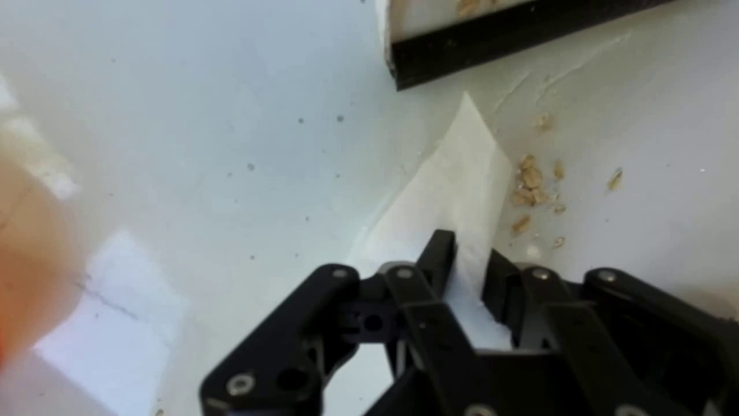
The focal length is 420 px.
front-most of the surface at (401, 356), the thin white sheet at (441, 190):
The surface at (401, 356).
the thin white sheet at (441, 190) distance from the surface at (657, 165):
115 mm.
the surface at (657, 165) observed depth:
202 mm.
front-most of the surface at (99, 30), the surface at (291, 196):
The surface at (99, 30).
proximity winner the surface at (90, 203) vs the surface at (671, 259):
The surface at (90, 203).
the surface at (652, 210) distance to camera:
212 mm.
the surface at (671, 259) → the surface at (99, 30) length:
277 mm.
